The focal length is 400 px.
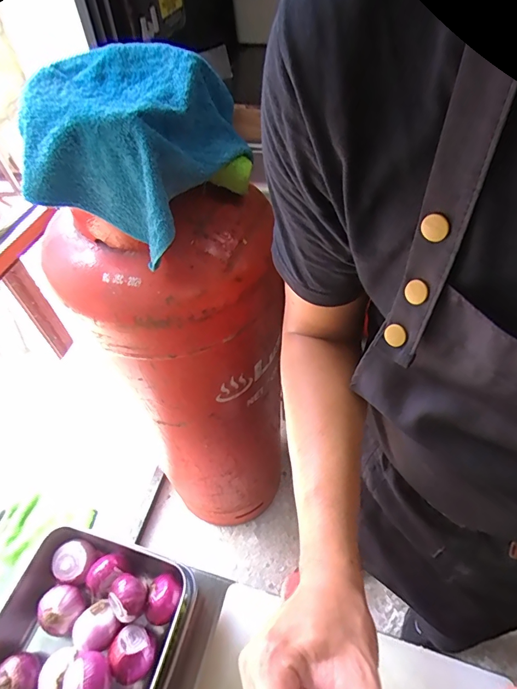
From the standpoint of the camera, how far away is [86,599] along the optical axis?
0.478 metres

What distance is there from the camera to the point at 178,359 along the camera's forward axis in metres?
0.571

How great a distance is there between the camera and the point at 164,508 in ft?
4.428

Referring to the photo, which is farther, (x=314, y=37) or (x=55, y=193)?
(x=55, y=193)

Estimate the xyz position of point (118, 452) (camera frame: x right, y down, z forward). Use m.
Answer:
(-0.442, 0.340, 1.257)

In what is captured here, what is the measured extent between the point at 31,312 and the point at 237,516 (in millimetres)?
874

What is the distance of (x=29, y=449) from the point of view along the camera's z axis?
3.388ft

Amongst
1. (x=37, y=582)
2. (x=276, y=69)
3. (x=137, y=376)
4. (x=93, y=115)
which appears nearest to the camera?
(x=276, y=69)

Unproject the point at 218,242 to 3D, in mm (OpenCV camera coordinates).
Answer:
(-52, -133, 522)

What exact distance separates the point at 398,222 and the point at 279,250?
0.486 feet

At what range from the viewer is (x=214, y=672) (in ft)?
1.562

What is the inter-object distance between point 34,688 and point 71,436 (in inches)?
29.84

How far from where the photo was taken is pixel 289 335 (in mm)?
439

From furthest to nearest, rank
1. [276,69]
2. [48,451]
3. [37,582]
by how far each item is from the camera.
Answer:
[48,451]
[37,582]
[276,69]

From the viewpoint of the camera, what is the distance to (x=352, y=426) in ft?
1.238

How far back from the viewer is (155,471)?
53.74 inches

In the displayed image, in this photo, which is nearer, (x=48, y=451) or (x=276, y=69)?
(x=276, y=69)

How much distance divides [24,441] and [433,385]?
1045mm

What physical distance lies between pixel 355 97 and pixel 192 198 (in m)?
0.318

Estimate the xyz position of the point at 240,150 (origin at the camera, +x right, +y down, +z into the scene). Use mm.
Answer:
(-24, -261, 535)

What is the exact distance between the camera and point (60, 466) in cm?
111.5

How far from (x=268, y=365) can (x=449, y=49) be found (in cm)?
58.2
